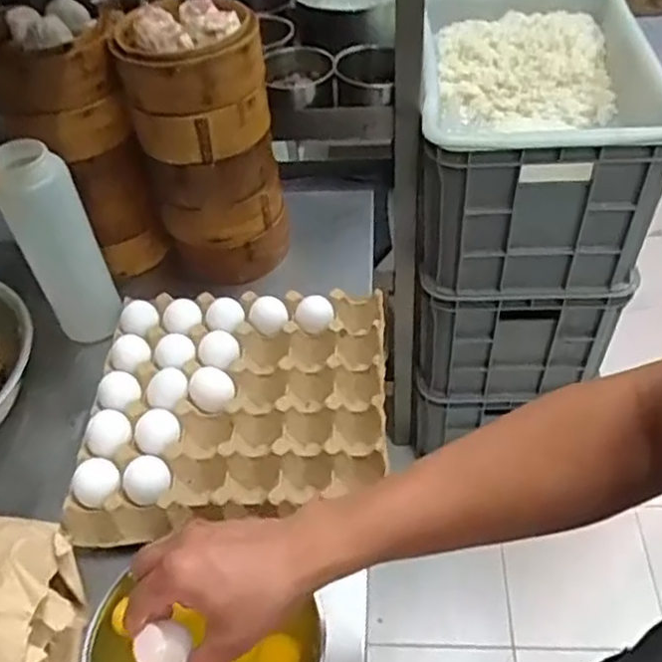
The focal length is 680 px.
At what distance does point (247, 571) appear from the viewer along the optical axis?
15.64 inches

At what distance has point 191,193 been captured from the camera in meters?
0.736

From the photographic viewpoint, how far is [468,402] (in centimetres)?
132.3

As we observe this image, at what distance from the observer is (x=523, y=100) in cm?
115.7

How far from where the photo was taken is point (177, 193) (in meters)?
0.755

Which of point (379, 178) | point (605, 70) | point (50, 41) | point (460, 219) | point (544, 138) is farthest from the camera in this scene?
point (379, 178)

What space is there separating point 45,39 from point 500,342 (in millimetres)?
840

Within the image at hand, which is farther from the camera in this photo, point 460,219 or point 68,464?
point 460,219

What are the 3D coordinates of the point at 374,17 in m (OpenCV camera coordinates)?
(0.071, -0.509, 1.099)

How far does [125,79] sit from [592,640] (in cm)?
123.9

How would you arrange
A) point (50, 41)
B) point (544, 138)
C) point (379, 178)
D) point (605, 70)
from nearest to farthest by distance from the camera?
point (50, 41)
point (544, 138)
point (605, 70)
point (379, 178)

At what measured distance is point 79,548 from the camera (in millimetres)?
607

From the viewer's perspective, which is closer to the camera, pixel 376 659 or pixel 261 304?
pixel 261 304

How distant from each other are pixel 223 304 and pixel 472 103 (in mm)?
665

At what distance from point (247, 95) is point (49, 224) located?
0.773ft

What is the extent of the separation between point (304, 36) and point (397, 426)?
832mm

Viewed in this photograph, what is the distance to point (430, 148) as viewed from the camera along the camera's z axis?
0.943 m

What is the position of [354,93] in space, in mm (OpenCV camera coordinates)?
(34, -339, 968)

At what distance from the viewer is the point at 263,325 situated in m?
0.749

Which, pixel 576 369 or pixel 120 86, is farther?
pixel 576 369

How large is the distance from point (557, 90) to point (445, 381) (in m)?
0.554

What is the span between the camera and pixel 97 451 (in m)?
0.641

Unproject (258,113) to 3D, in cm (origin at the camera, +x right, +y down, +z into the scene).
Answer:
(-7.8, -23.2, 72.8)
